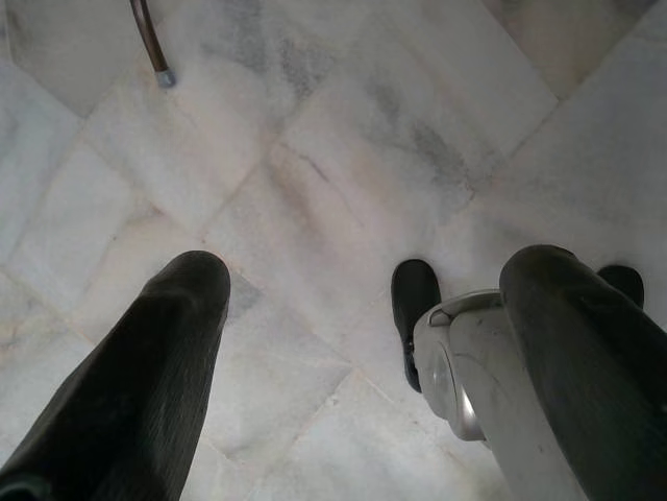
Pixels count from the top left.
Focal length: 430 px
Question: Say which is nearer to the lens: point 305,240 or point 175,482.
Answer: point 175,482

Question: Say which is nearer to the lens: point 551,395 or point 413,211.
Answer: point 551,395

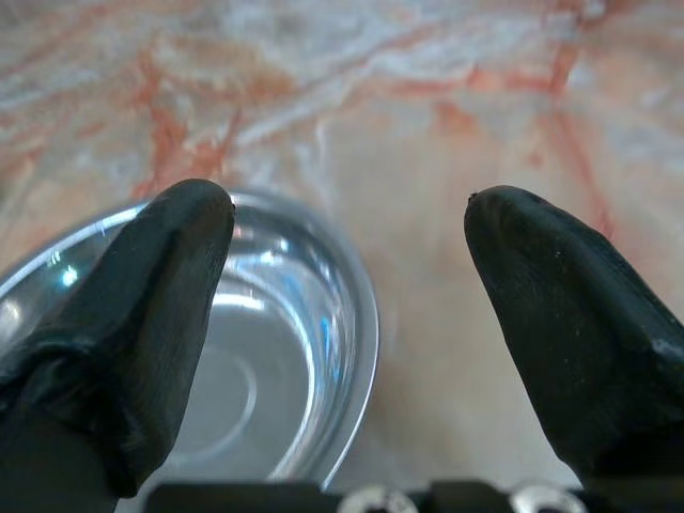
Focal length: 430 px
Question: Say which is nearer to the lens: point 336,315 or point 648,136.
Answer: point 336,315

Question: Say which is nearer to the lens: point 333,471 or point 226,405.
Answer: point 333,471

